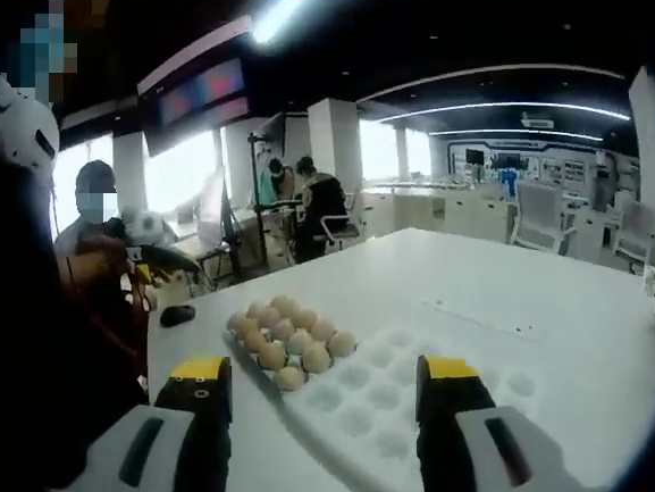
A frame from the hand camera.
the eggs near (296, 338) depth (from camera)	35.3 centimeters
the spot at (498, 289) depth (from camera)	49.0 centimeters
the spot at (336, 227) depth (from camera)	227.5 centimeters
